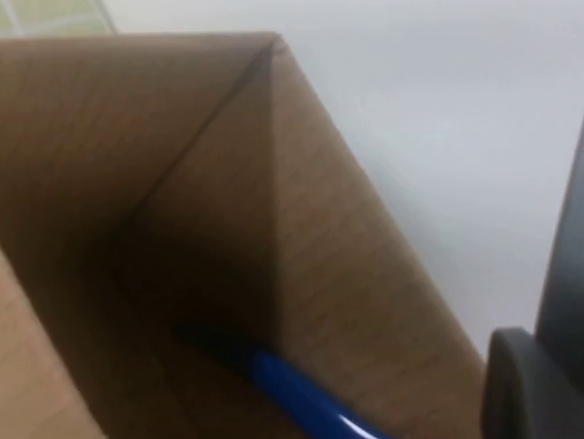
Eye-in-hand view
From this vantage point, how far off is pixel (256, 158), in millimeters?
The camera is 218 millimeters from pixel (256, 158).
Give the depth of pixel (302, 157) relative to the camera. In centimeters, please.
I'd estimate 20.9 centimeters.
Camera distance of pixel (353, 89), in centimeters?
Roughly 27.9 centimeters.
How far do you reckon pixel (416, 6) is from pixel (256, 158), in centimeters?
About 9.4 centimeters.
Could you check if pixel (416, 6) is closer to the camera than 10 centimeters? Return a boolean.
False
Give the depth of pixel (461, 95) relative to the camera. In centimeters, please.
Approximately 24.9 centimeters.
